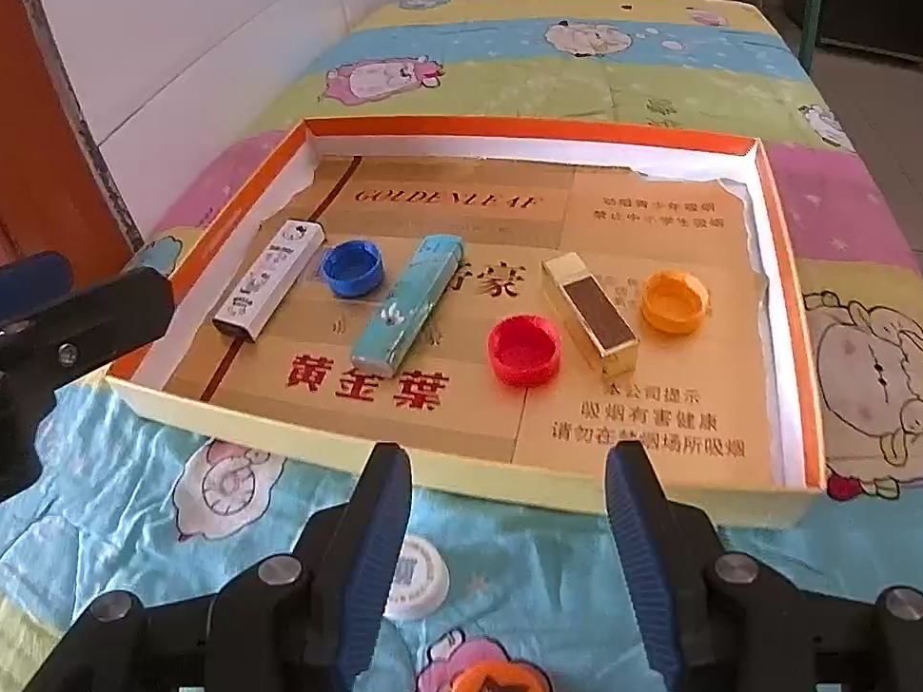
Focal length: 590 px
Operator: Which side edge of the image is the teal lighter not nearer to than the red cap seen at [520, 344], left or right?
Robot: right
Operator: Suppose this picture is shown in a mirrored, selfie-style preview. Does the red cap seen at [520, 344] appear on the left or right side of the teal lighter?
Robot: left
